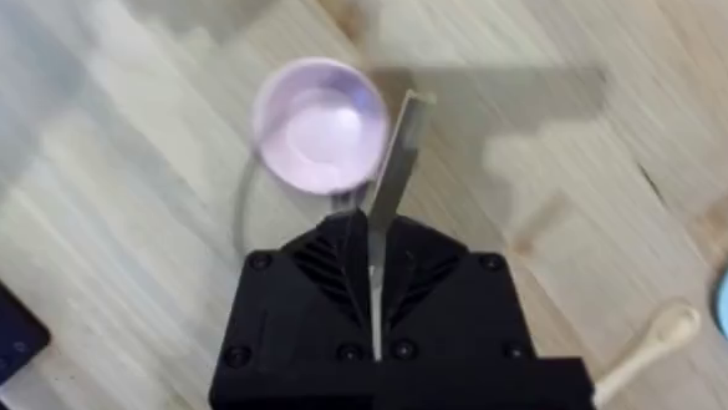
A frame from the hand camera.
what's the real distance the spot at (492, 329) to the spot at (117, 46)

27.4 cm.

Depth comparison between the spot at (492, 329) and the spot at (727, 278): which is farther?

The spot at (727, 278).

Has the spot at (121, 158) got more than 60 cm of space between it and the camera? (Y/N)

N.

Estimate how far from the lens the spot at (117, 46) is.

27.7 cm.

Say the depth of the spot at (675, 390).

30.3 cm.

